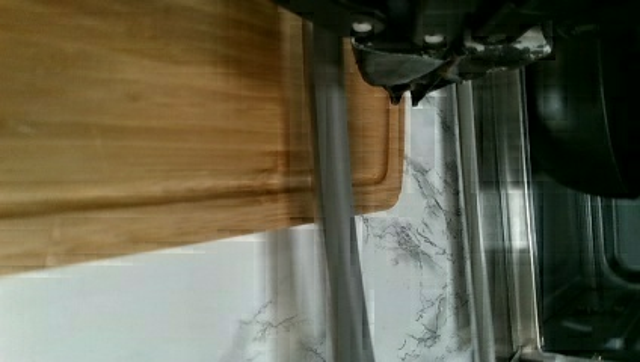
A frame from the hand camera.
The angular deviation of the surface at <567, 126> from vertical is 15 deg.
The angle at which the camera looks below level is 43 deg.
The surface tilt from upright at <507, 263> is 20 deg.
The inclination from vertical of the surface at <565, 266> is 88 deg.
